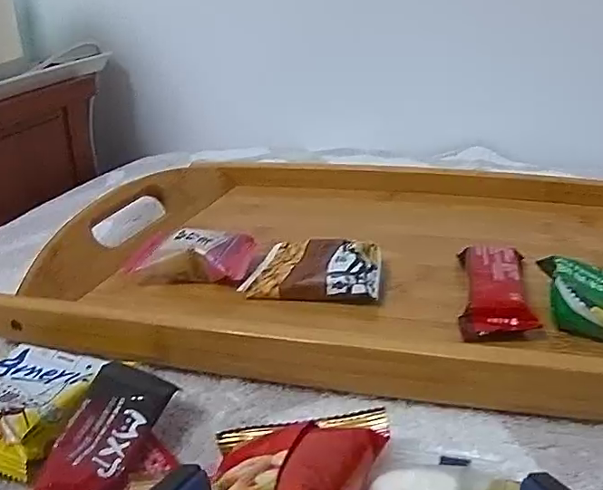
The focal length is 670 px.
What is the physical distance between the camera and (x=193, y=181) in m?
0.506

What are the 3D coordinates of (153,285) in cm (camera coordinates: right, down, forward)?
(-8.3, 2.2, 37.3)

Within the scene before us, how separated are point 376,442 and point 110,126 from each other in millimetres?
777

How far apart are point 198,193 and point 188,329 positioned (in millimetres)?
226

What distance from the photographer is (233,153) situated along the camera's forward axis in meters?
0.757

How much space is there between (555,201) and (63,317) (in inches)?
12.93

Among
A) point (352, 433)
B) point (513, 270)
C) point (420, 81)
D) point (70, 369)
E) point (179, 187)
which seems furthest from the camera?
point (420, 81)

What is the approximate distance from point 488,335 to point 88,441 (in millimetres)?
174

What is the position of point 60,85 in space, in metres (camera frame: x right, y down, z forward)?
(-0.284, -0.191, 0.748)

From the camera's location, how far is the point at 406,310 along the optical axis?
322 mm

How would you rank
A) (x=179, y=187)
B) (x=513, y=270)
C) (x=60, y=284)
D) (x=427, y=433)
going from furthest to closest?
(x=179, y=187) > (x=60, y=284) > (x=513, y=270) > (x=427, y=433)

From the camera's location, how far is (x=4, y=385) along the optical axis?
0.281 meters

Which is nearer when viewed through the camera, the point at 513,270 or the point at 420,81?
the point at 513,270

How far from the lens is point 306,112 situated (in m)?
0.791

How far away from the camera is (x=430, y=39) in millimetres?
704

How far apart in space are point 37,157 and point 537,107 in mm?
555

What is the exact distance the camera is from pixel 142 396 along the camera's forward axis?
0.260m

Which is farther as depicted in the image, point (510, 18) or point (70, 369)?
point (510, 18)

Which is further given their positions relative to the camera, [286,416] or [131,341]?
[131,341]

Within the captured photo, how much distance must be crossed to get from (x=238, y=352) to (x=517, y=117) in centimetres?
52.3

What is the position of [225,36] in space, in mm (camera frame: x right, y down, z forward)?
(-95, -254, 794)

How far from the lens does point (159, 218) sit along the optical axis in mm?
454

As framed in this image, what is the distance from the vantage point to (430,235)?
408mm
